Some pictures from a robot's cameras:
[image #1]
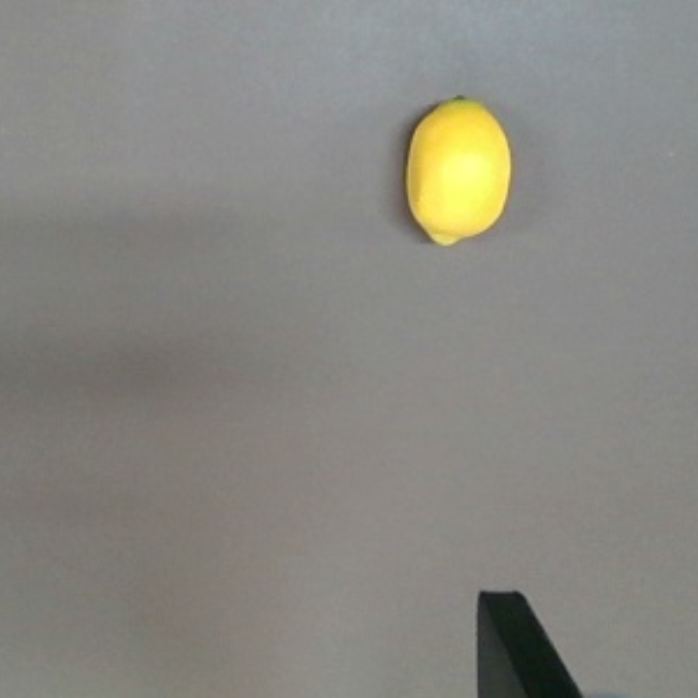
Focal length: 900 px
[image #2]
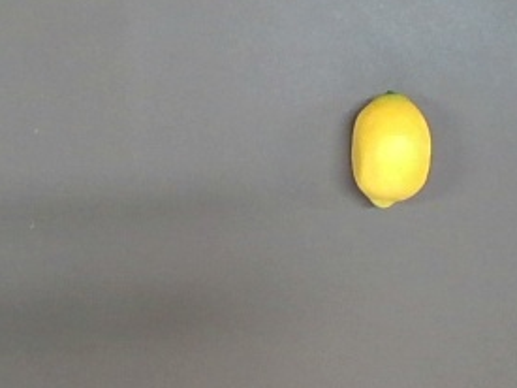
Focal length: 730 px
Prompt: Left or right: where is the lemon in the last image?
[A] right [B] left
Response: [A] right

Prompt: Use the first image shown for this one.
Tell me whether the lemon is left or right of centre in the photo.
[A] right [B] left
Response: [A] right

